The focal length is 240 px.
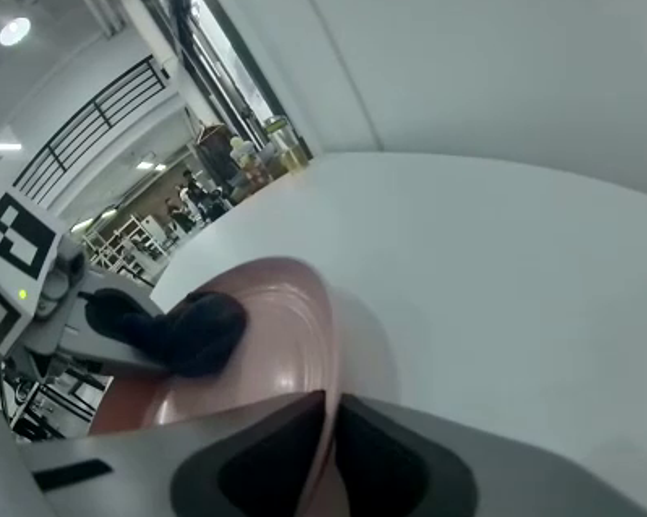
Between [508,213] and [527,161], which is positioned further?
[527,161]

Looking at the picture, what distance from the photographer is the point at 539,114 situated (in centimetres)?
22.2

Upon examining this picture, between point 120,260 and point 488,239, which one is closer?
point 488,239

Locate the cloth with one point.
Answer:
(195, 328)

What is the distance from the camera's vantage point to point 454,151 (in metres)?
0.386

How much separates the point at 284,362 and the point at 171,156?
5.423 m

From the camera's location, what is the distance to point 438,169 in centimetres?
30.7

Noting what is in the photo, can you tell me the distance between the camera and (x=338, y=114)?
617mm

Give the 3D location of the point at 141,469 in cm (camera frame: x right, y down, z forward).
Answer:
(-4.7, 5.2, 4.1)

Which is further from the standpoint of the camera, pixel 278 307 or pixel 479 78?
pixel 479 78

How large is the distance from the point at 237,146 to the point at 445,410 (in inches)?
36.14

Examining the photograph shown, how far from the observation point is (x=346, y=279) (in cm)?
22.3

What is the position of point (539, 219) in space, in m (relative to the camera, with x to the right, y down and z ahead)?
(0.174, -0.034, 0.156)

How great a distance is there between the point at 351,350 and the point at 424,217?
6.25 inches

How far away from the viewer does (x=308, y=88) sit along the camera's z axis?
2.081 feet

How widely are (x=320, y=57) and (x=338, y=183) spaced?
0.355m

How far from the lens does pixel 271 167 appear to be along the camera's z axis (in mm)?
877

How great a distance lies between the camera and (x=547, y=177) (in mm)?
184
